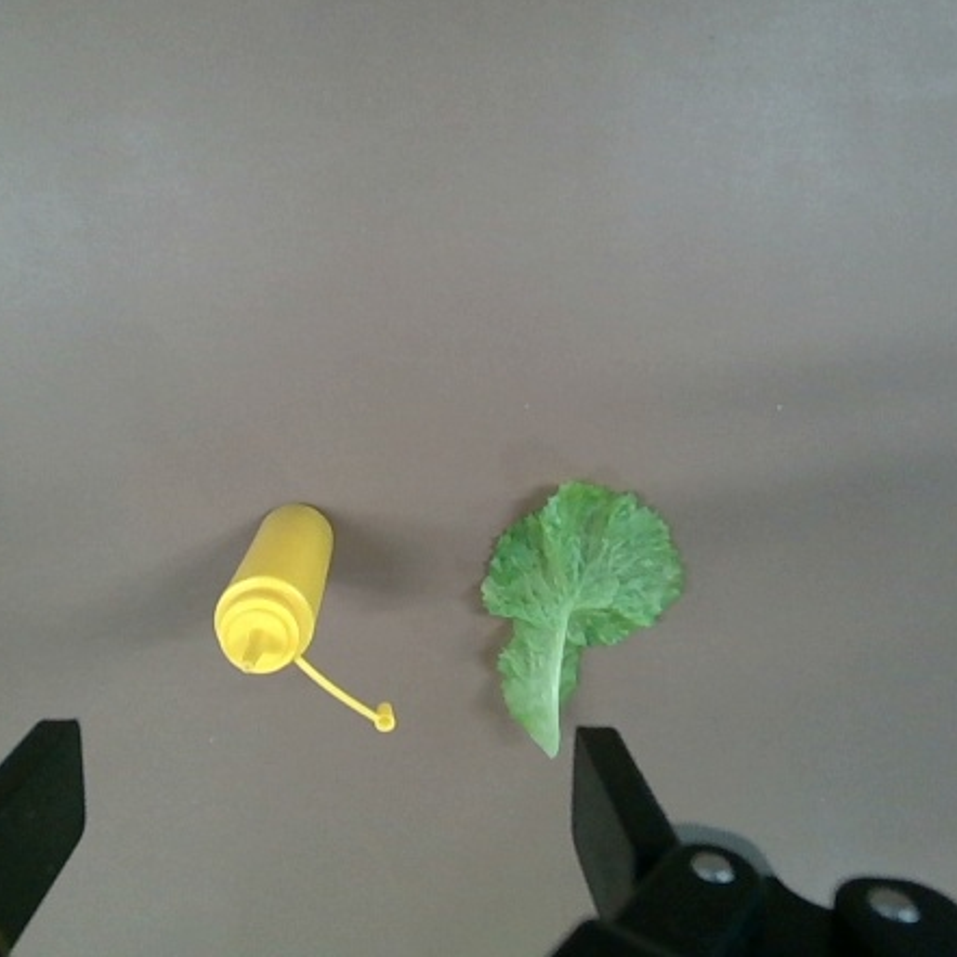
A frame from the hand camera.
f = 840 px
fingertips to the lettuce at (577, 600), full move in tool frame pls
Right: 129 millimeters / down: 80 millimeters / forward: 345 millimeters.

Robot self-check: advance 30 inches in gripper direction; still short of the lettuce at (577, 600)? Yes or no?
No.

